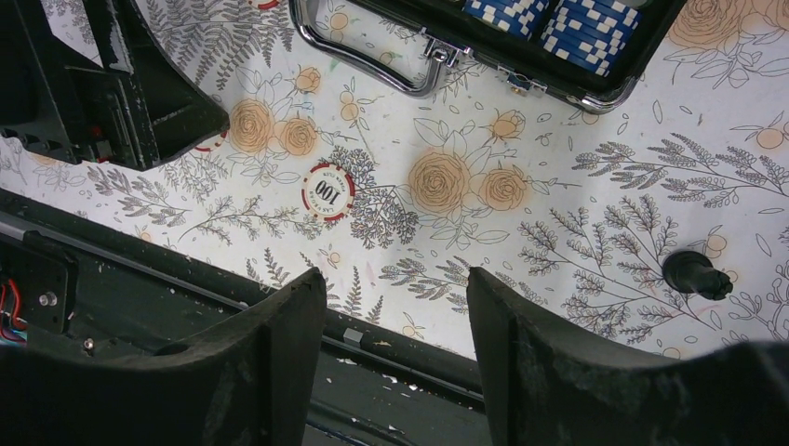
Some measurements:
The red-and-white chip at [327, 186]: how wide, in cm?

3.8

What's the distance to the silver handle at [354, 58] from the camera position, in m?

0.262

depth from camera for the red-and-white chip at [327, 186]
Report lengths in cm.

28.3

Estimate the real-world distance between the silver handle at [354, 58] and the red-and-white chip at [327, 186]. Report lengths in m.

0.087

